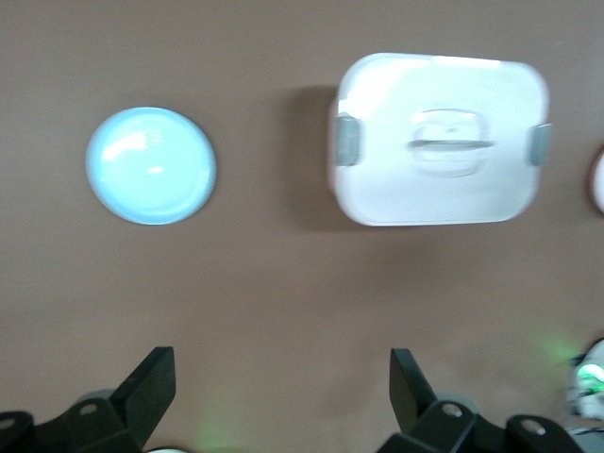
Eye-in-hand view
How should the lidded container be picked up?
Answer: Grip it by its opposite sides, keeping it level.
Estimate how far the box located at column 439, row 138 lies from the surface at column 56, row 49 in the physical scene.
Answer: 22.7 inches.
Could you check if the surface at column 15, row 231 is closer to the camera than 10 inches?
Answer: No.
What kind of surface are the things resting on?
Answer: They are on a plain, smooth brownish surface.
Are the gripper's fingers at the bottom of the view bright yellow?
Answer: No, the gripper's fingers are black.
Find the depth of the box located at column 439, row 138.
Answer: 20.6 inches.
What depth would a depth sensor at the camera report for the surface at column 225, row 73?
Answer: 23.3 inches.
